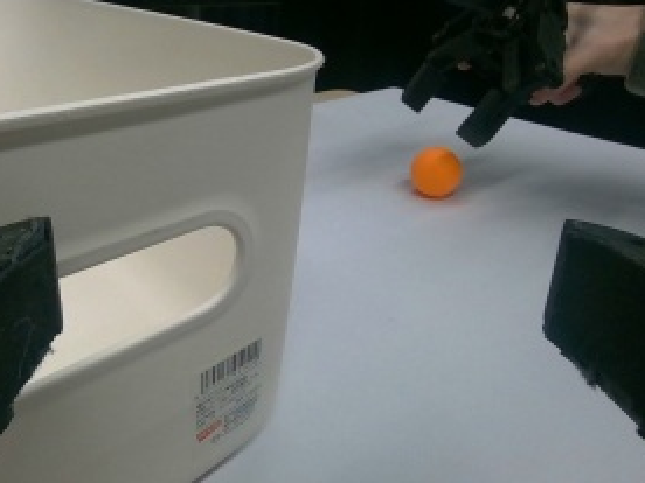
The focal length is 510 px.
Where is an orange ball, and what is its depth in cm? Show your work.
Location: (438, 169)
Endpoints: (412, 172), (461, 172)
Span in the image = 461 − 412 = 49 px
Physical span ≈ 3.8 cm
Distance = focal length × physical span / span in the image = 510 × 3.8 / 49 = 39.6 cm
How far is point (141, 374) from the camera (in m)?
0.14
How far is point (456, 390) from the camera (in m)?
0.23
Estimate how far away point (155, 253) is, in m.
0.28
